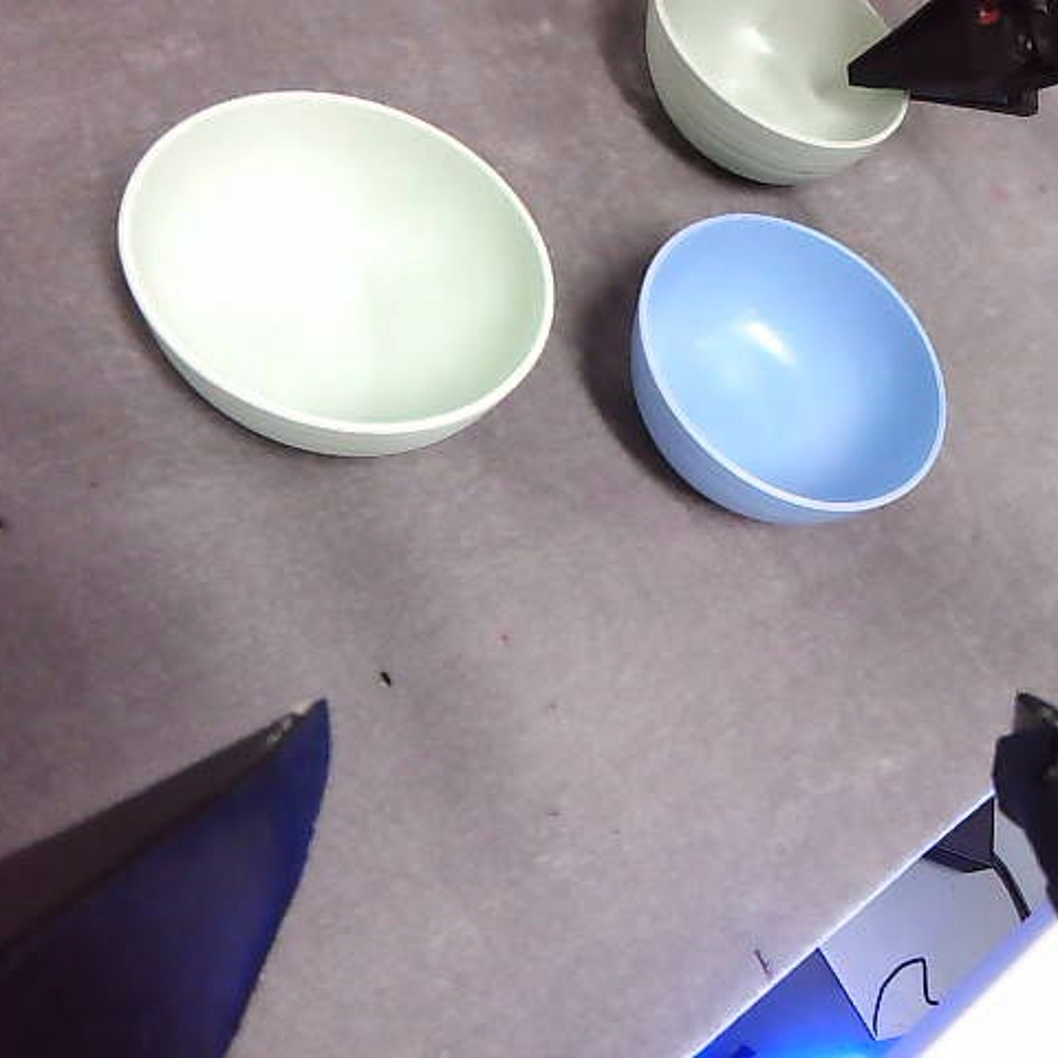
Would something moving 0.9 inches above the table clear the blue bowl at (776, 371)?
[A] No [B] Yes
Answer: A
